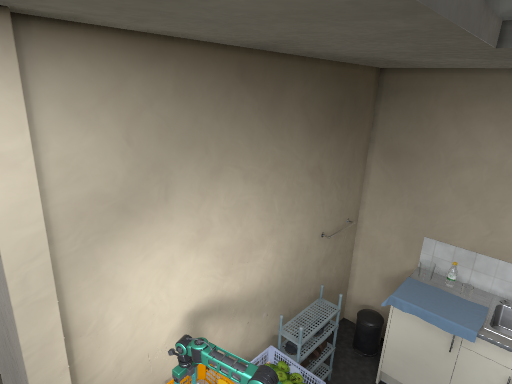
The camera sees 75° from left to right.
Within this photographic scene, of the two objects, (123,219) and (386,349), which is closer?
(123,219)

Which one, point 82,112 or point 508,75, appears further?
point 508,75

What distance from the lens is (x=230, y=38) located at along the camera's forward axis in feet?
4.567

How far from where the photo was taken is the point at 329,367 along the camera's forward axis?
2.870m

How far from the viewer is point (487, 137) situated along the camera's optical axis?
2485 millimetres

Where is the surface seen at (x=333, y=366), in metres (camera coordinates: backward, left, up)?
(-3.052, -0.707, -1.593)

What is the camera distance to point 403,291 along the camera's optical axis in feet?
8.679

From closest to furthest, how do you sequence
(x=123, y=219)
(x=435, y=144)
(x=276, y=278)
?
(x=123, y=219) < (x=276, y=278) < (x=435, y=144)

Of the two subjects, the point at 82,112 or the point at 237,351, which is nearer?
the point at 82,112

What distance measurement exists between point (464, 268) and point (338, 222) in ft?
3.521

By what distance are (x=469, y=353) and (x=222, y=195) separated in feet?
6.742

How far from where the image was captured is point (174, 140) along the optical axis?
5.036 ft

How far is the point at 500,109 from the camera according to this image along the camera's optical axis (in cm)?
239.9

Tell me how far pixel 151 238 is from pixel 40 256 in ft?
1.647

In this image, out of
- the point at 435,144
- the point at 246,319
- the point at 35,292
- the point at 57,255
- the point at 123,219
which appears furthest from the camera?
the point at 435,144

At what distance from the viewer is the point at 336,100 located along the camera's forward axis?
2.496 meters

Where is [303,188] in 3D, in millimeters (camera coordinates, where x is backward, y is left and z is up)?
(-2452, -348, 26)

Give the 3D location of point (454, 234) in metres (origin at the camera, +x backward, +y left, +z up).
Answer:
(-2.771, -1.645, -0.352)

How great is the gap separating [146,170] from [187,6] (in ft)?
2.633

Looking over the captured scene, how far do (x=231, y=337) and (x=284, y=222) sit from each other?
85.2cm

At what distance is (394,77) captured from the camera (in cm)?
284.2

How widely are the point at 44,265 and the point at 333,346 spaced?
7.807 feet

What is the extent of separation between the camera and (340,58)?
2139 mm
